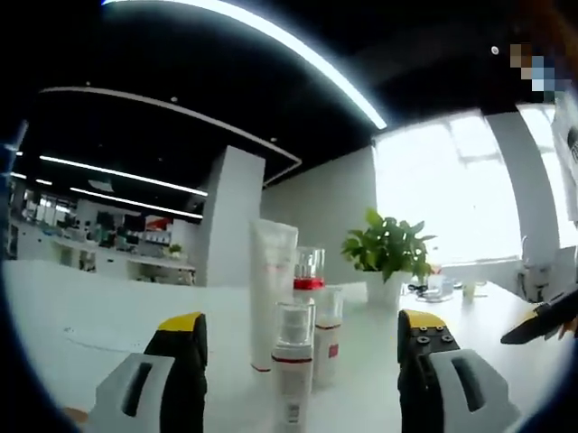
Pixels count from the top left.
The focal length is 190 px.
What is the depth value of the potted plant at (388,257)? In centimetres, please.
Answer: 58.7 cm
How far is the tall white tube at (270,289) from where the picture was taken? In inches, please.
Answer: 6.9 in
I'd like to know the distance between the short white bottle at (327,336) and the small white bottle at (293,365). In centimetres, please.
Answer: 7.7 cm
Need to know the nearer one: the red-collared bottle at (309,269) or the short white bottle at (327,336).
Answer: the short white bottle
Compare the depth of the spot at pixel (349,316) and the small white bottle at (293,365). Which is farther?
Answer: the spot at pixel (349,316)
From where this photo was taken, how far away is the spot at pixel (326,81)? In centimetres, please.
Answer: 170.5 cm
